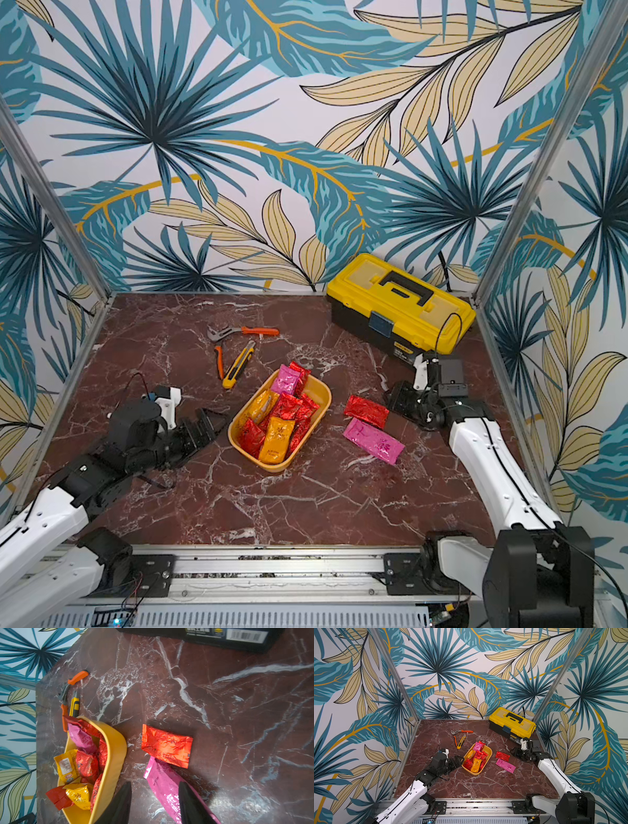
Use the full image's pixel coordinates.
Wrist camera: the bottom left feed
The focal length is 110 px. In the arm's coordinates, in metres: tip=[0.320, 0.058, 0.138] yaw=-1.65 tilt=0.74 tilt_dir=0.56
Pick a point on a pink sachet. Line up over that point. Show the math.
Pink sachet: pixel (162, 787)
Spot straight below the gripper: (185, 762)
Error right in the image ~ -0.035 m
Error up in the image ~ -0.040 m
Image right, in the arm's axes = (cos(yaw), sin(yaw)) = (cos(-1.65), sin(-1.65)) = (-0.079, -0.997)
Image up, in the arm's axes = (-sin(yaw), cos(yaw)) = (0.997, -0.079)
Move = error right * image right + error up * image up = -0.035 * (-0.079, -0.997) + (-0.040) * (0.997, -0.079) = (-0.037, 0.038) m
Goal = tip + move = (0.320, 0.058) + (-0.037, 0.038) = (0.283, 0.096) m
Distance to move = sqrt((-0.037)**2 + 0.038**2) = 0.053 m
Lined up before the move (within 0.02 m)? 0.053 >= 0.02, so no
